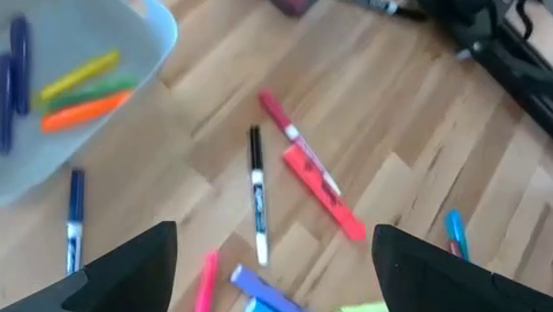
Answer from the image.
How far away from the viewer does the spot at <109, 118> sit (centimeters)? A rough figure will do.

That's 28cm.

Let me know the depth of the spot at <474, 145>. Answer in centimeters. A rough figure will do.

50cm.

Is it the spot at <247, 105> or the spot at <51, 145> that's farther from the camera?

The spot at <247, 105> sits farther back.

